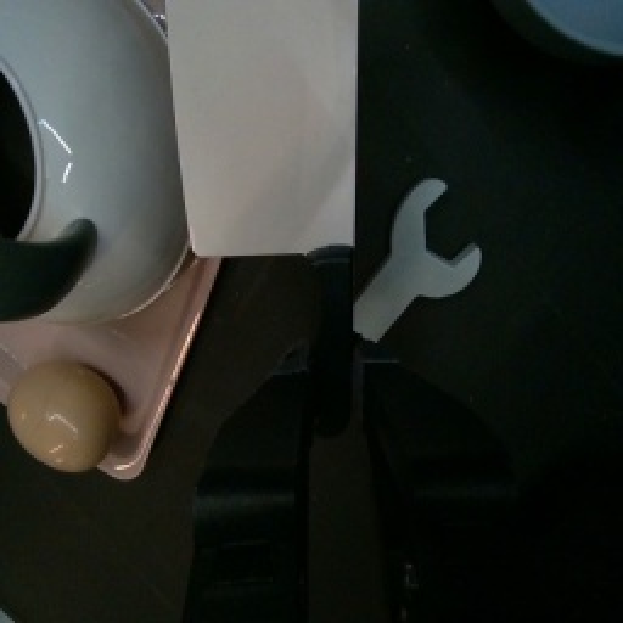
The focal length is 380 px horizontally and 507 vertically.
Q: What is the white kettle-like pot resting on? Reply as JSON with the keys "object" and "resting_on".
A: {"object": "white kettle-like pot", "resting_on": "pink tray"}
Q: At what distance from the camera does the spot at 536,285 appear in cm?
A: About 20.0 centimeters from the camera.
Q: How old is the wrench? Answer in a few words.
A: Can't tell from the photo.
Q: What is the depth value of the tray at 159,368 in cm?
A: Roughly 24.3 centimeters from the viewpoint.
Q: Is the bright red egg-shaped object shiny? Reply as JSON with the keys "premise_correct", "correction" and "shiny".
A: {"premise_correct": false, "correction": "The egg-shaped object is tan, not bright red.", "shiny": true}
